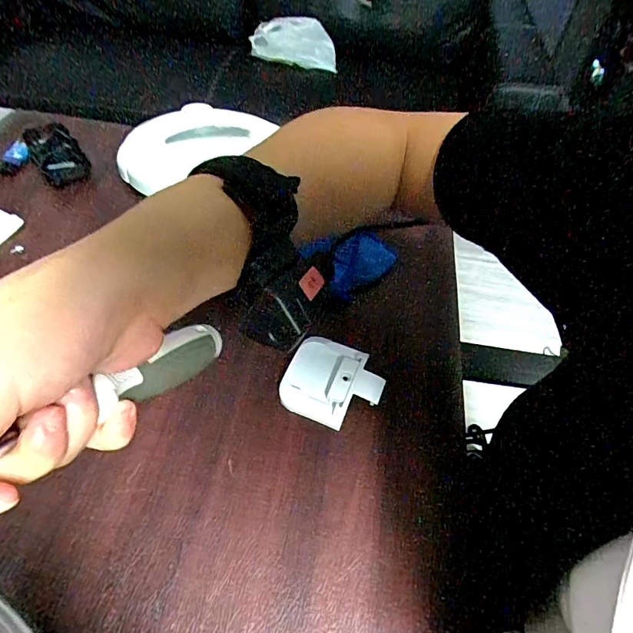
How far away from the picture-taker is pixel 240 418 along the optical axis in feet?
1.143

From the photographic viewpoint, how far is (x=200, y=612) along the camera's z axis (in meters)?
0.272

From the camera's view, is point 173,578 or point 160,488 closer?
point 173,578

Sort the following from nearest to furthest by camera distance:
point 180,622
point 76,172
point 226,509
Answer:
point 180,622 < point 226,509 < point 76,172

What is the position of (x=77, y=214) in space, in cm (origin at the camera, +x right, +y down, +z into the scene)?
(-28.0, -11.9, 51.2)

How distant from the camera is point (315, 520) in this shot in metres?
0.309

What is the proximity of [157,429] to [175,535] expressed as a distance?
0.081m

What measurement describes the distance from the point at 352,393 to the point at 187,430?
0.133 meters

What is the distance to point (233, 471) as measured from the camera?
0.327 m

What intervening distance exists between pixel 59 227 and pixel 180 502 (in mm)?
356

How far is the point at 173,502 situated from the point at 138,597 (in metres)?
0.058

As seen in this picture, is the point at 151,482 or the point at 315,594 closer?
the point at 315,594

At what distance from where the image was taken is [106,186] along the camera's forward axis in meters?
0.546

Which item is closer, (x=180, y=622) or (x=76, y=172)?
(x=180, y=622)

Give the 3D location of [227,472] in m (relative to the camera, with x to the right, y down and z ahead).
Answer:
(-0.067, 0.117, 0.326)

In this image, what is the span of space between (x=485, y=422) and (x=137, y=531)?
460 mm

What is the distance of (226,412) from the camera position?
34.9 centimetres

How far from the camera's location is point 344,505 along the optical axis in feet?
1.046

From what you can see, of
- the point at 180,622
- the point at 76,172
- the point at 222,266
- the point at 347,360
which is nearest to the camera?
the point at 222,266

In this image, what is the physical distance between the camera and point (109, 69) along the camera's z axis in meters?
0.617

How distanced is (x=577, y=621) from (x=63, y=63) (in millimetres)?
838

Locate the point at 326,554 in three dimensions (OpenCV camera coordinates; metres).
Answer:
(0.007, 0.161, 0.296)

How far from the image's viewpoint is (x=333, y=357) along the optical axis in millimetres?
389
